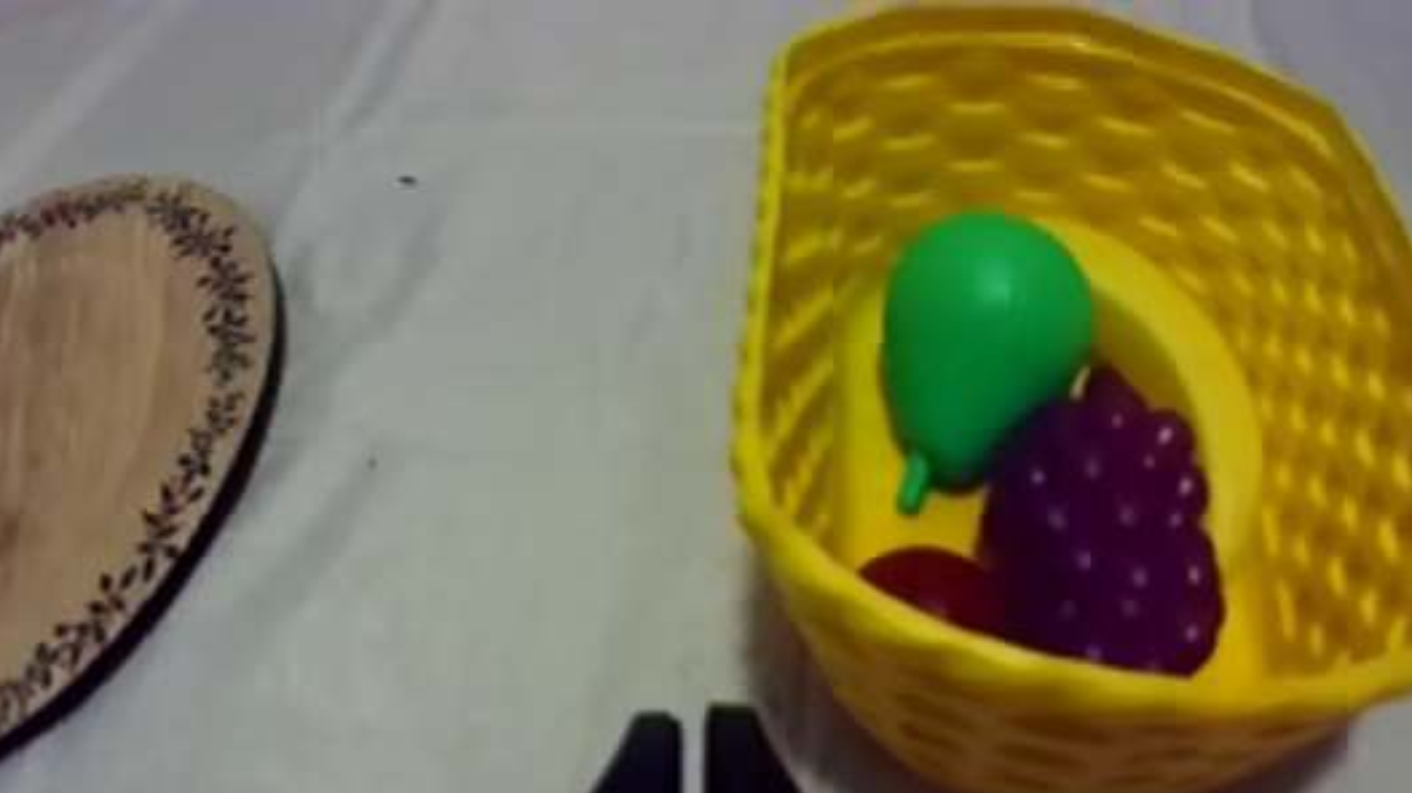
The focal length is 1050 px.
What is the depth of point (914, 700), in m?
0.204
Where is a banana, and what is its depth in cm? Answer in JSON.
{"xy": [1182, 352], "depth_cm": 30.4}
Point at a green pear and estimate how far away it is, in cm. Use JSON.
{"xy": [987, 336], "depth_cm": 27.8}
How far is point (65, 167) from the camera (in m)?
0.447
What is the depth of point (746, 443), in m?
0.199
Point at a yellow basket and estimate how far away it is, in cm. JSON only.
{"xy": [1373, 403], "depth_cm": 24.7}
